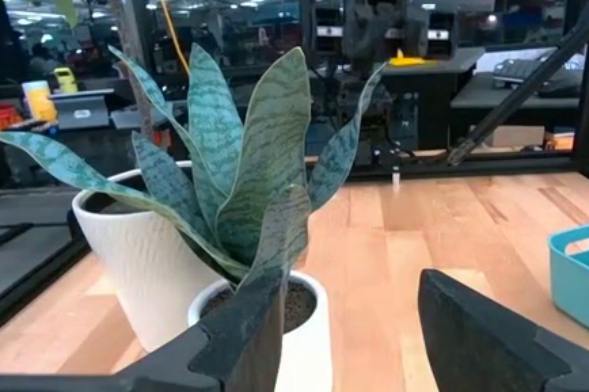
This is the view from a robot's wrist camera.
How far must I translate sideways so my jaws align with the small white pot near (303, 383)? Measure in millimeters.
14 mm left, more or less.
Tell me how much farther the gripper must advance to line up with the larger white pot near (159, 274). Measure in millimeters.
Close to 188 mm.
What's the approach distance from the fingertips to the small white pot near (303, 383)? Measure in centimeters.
That'd be 12.6 cm.
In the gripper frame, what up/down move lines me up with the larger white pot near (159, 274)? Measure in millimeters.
The gripper should go 98 mm down.
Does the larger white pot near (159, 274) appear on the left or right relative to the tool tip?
Pretty sure it's left.
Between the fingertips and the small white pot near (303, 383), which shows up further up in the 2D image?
The fingertips are further up in the 2D image.
